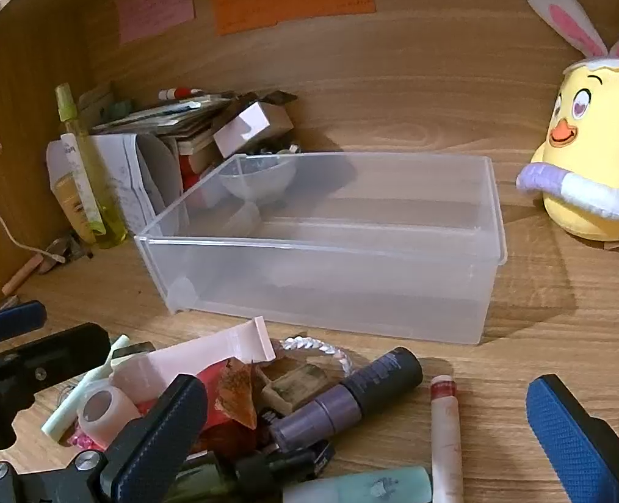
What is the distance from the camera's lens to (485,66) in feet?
1.148

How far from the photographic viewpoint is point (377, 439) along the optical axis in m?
0.186

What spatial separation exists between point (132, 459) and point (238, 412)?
0.384 feet

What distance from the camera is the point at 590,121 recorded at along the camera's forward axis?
0.231m

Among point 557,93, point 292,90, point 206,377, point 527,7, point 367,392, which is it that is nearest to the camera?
point 367,392

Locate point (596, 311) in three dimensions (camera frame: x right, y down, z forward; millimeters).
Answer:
(215, 43, 222)

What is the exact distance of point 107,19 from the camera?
0.457 meters

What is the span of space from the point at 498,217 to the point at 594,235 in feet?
0.440

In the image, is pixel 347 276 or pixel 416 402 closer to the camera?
pixel 416 402

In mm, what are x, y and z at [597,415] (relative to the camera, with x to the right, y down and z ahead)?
(165, 95, 156)

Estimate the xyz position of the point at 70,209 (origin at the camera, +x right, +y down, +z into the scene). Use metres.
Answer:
(-0.326, -0.061, 0.434)

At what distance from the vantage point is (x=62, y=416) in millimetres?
212

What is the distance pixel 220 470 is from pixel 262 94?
0.435 meters

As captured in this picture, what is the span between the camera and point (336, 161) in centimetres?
35.3

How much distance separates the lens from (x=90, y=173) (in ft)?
1.320

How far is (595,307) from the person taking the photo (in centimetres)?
22.5

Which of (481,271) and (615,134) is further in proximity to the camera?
(615,134)

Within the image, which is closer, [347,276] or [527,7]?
[347,276]

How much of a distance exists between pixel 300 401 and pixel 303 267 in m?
0.081

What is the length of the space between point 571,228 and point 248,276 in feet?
0.900

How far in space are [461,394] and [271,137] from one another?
361 millimetres

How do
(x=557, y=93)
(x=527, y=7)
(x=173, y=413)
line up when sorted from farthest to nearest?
(x=557, y=93), (x=527, y=7), (x=173, y=413)

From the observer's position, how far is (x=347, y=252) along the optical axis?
21.3cm
